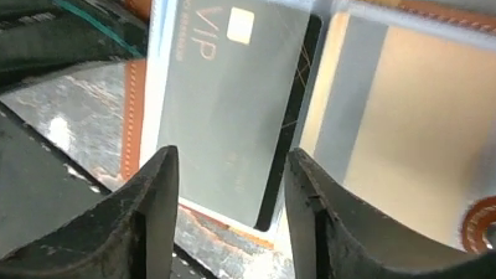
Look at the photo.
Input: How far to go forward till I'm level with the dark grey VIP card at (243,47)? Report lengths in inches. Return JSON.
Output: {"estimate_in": 1.6}
